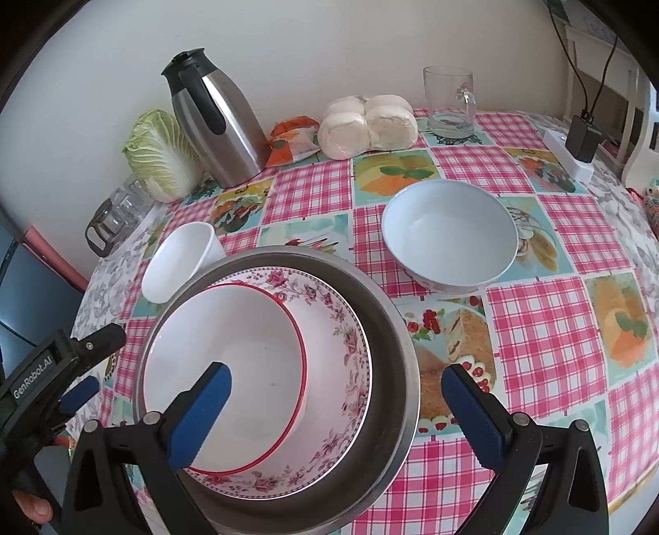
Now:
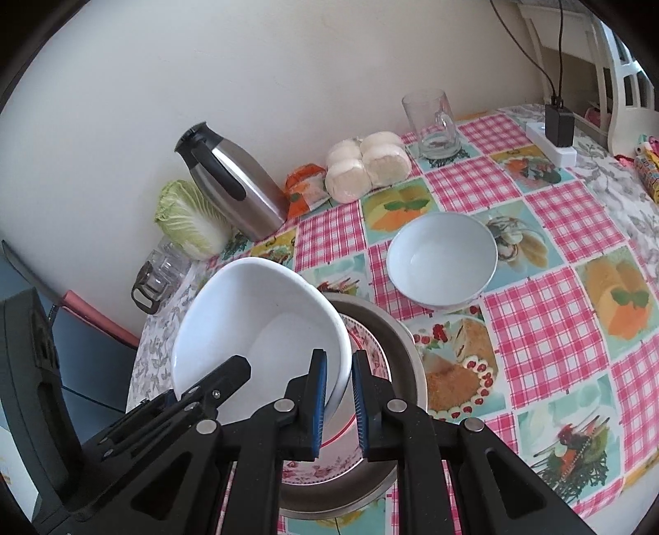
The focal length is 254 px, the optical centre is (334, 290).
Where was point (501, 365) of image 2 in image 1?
[500, 372]
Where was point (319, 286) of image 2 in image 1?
[289, 242]
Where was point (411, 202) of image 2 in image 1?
[412, 170]
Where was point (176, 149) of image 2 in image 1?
[163, 72]
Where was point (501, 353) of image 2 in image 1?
[502, 358]
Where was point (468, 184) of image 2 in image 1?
[478, 168]
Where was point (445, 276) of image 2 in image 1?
[448, 254]
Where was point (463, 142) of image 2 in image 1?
[477, 129]
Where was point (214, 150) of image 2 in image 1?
[204, 78]
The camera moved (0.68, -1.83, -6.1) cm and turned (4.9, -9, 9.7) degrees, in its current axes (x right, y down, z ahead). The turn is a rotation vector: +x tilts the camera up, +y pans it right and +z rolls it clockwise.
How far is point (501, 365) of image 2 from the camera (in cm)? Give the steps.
Match in image 1: (500, 372)
Lens distortion: too large to triangulate
Estimated depth ≈ 19.4 cm
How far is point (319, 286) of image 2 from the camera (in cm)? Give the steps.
Match in image 1: (289, 242)
Lens distortion: small
Without the rotation = (289, 242) rotated by (-4.9, 9, -9.7) degrees = (324, 269)
Shift in y = 269 - 286 = -17 px
Pixels from centre = 269 - 290 = -21 px
Depth = (focal length · move down - pixels from centre · move ahead) / shift = (254 · (-1.83) - (-21) · (-6.1)) / (-17) = (-464.82 - 128.1) / (-17) = -592.92 / (-17) = 34.9 cm
